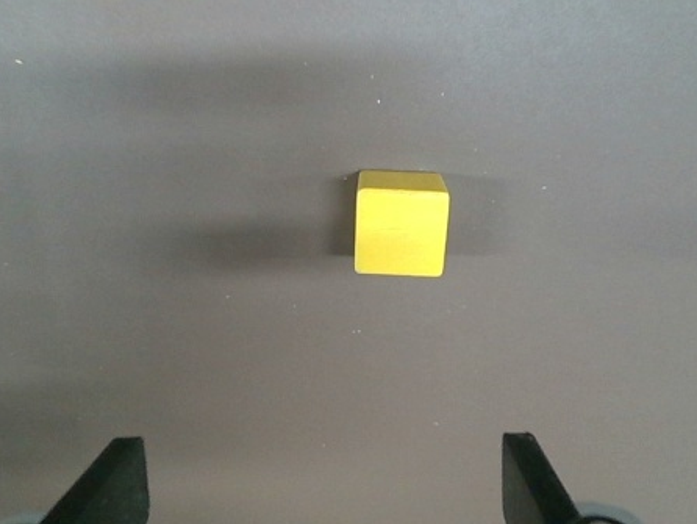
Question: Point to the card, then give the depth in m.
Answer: Card not found.

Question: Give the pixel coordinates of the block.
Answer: (402,224)

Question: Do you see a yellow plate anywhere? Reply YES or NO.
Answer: NO.

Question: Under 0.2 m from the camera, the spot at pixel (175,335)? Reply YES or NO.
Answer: NO.

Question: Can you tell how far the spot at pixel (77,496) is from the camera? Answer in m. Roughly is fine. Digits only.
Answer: 0.12

